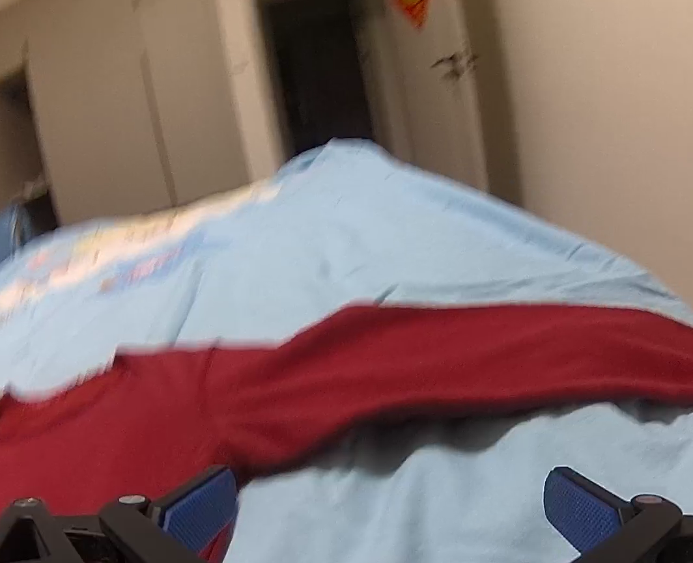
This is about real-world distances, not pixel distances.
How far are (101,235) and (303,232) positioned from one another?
117.1cm

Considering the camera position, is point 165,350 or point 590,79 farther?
point 590,79

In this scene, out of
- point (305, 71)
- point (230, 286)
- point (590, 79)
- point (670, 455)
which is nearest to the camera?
point (670, 455)

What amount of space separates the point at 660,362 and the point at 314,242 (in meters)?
0.477

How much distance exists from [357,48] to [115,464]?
15.081 ft

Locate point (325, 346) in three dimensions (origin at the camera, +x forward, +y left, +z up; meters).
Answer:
(0.310, 0.014, -0.042)

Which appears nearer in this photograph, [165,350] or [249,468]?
[249,468]

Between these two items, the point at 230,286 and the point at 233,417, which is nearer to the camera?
the point at 233,417

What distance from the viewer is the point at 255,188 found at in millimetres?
1440

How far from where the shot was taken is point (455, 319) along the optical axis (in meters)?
0.313

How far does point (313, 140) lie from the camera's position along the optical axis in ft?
14.280

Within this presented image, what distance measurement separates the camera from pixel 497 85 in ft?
8.024

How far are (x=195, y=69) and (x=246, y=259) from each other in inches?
98.82

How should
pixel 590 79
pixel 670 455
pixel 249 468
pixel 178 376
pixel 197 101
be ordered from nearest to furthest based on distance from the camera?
pixel 670 455 → pixel 249 468 → pixel 178 376 → pixel 590 79 → pixel 197 101

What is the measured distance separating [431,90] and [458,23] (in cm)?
50.5

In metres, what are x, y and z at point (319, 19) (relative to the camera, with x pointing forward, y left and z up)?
(4.111, 0.305, 2.511)

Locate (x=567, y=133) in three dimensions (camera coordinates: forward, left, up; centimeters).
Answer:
(191.3, -95.4, 68.4)

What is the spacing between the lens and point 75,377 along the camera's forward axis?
1.460 feet

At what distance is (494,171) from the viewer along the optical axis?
2.753 m

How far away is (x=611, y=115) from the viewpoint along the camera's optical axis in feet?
5.159

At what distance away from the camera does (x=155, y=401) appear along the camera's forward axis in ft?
1.079

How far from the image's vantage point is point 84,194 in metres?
2.793

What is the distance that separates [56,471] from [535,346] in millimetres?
324
